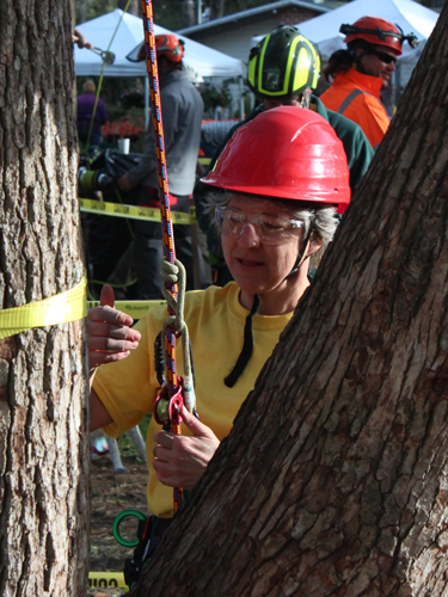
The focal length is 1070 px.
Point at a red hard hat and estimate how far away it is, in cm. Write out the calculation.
Pixel: (286, 159)
Edges: (221, 153), (347, 164)
Apparent size = sqrt((347 - 221)^2 + (164 - 153)^2) = 126 px
Physical size ≈ 25.3 cm
Depth = focal length * physical size / apparent size = 1070 * 25.3 / 126 = 214.8 cm
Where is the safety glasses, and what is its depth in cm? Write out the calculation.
Pixel: (259, 223)
Edges: (216, 219), (299, 232)
Apparent size = sqrt((299 - 216)^2 + (232 - 219)^2) = 84 px
Physical size ≈ 16.5 cm
Depth = focal length * physical size / apparent size = 1070 * 16.5 / 84 = 210.2 cm
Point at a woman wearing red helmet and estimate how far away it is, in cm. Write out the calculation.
Pixel: (243, 314)
Edges: (149, 508), (321, 117)
Apparent size = sqrt((321 - 149)^2 + (508 - 117)^2) = 427 px
Physical size ≈ 84.8 cm
Depth = focal length * physical size / apparent size = 1070 * 84.8 / 427 = 212.5 cm
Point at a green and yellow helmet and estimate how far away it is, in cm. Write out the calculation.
Pixel: (283, 65)
Edges: (251, 88), (312, 43)
Apparent size = sqrt((312 - 251)^2 + (88 - 43)^2) = 76 px
Physical size ≈ 20.9 cm
Depth = focal length * physical size / apparent size = 1070 * 20.9 / 76 = 294.2 cm
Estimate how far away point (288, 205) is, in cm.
212.8
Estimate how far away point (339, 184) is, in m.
2.194
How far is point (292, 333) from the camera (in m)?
1.645
